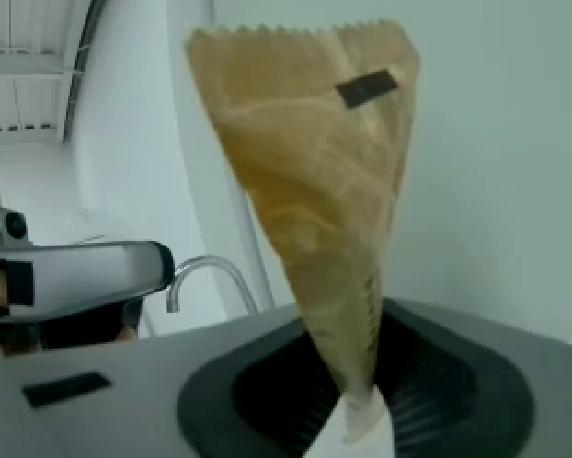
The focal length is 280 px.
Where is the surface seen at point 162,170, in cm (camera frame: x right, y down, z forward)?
(-40.2, -17.4, 90.3)

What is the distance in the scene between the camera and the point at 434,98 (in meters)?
0.387

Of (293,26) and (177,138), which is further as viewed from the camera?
(177,138)

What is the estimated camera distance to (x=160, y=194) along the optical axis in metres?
0.956

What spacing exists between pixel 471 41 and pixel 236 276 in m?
0.593

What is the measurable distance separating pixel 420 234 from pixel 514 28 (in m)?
0.403

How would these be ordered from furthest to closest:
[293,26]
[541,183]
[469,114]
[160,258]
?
1. [293,26]
2. [469,114]
3. [541,183]
4. [160,258]

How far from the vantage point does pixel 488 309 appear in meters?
0.421

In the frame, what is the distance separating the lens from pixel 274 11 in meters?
0.609

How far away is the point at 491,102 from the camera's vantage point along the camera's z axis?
1.049ft

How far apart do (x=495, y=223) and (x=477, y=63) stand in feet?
0.903

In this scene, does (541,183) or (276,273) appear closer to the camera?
(541,183)

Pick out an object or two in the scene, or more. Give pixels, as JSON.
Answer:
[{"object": "packet", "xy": [313, 181]}]

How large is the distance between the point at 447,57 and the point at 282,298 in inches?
29.69

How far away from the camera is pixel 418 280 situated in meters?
0.512

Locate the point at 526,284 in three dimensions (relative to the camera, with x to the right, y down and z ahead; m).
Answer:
(0.389, 0.117, 0.359)

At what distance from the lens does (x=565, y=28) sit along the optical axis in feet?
0.644

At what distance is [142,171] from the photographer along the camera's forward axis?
3.511 feet
